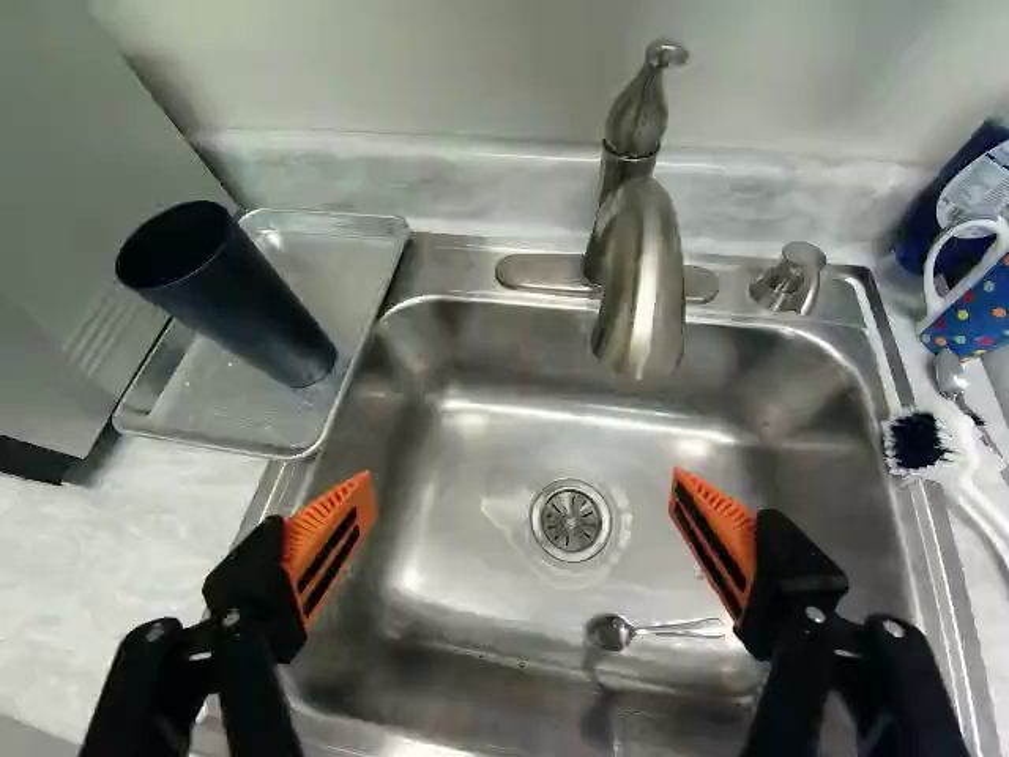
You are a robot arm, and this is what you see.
Suppose the dark cup leans over sideways onto the faucet. Which side of the dark cup should be propped, left or right, camera's view?
A. left B. right
B
Poking the tray at column 194, row 395 so it moves away from the image's vertical centre line: left or right side?
A. right B. left
A
If a vertical crop line were drawn between the dark cup and the faucet, which side, left or right, should you keep to retain the dark cup?
A. right B. left
B
Suppose the faucet and the dark cup traded spots. Would the faucet then be nearer the camera than the dark cup?
A. yes B. no
B
If the camera were focused on the faucet, would switching to the dark cup mean focusing farther away?
A. no B. yes
B
